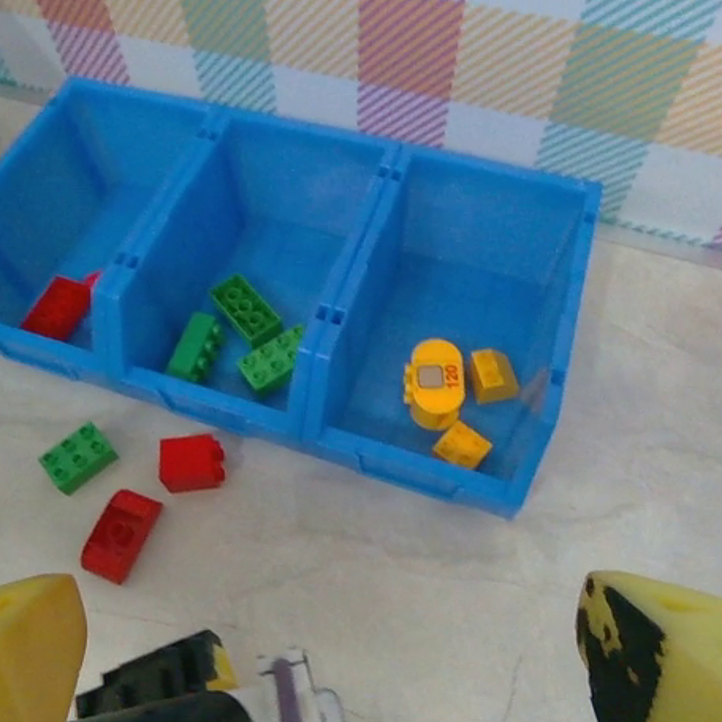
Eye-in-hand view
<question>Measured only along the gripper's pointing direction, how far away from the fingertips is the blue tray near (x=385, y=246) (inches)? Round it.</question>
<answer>It's 16 inches.</answer>
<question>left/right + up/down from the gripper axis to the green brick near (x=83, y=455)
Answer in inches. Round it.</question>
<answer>Move the gripper 7 inches to the left and 7 inches down.</answer>
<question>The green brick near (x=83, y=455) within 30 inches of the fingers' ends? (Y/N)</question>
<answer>Y.</answer>
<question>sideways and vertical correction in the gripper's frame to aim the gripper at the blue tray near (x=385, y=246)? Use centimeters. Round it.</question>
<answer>In the gripper's frame, pointing the fingers straight at the blue tray near (x=385, y=246) calls for a shift of 5 centimeters to the right and 5 centimeters down.</answer>
